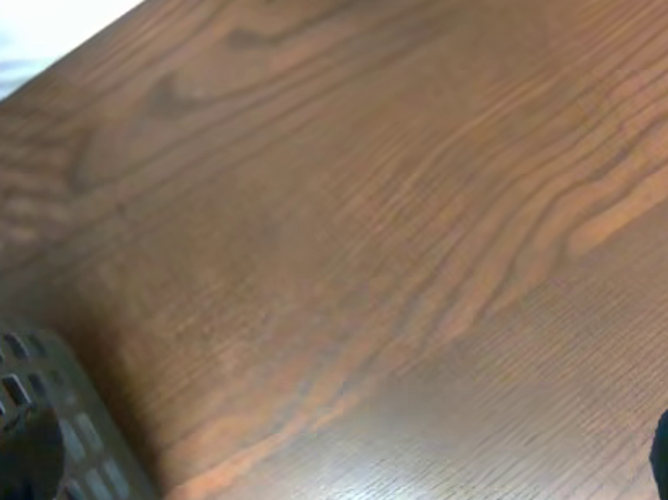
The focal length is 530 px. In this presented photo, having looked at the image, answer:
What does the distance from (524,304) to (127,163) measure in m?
0.319

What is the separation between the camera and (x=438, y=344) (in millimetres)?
375

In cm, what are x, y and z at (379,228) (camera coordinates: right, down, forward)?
(3.4, -1.6, 38.8)

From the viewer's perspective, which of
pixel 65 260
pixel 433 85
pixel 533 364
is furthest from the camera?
pixel 65 260

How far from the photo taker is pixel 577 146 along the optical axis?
0.371m

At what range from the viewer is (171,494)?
1.299ft

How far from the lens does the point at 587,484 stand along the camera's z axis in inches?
13.86

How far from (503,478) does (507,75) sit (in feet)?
0.952

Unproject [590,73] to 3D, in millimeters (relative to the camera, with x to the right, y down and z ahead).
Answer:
(187, -128, 373)

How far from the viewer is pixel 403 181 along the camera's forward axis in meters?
0.388

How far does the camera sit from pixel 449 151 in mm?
384

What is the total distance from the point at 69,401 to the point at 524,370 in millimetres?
311

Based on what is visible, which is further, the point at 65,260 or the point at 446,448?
the point at 65,260

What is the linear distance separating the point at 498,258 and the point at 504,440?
129 millimetres

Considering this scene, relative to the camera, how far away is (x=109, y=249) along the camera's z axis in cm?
41.8

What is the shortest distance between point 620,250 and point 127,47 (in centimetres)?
40.5

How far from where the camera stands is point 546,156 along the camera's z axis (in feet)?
1.225

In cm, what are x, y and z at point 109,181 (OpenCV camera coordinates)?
(-17.4, -5.4, 42.2)

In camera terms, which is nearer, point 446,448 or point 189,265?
point 446,448

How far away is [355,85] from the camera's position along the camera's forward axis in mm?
399

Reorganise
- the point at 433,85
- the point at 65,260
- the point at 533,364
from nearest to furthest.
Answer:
the point at 533,364 → the point at 433,85 → the point at 65,260

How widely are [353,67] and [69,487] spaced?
1.094 ft
